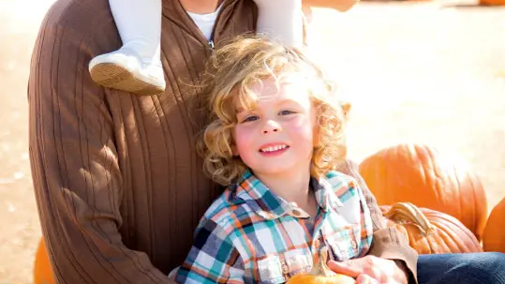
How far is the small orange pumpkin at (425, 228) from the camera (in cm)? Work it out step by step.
Edge pixels: (384, 216), (481, 244)
Actual span ≈ 31.2 cm
Span in pixels = √((481 - 384)² + (244 - 216)²) = 101 px
Focal length ≈ 1180 px
Depth = focal length · actual span / span in pixels = 1180 · 31.2 / 101 = 364.5 cm
